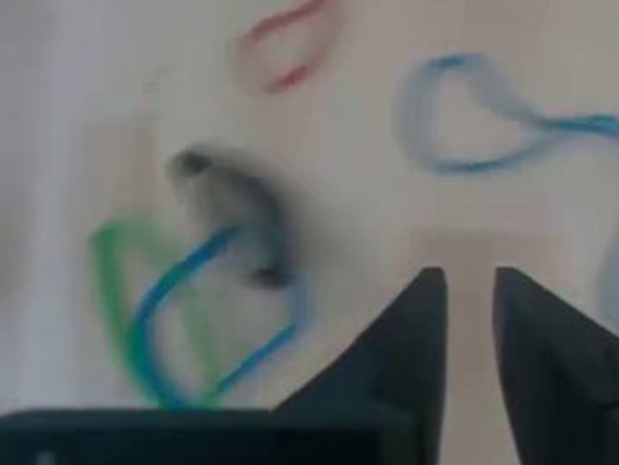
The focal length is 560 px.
range to the surface at (2, 40) (cm):
23.3
distance camera to the surface at (39, 380) (cm):
21.5
the surface at (39, 380) to the surface at (92, 221) straight line (cm):
5.8
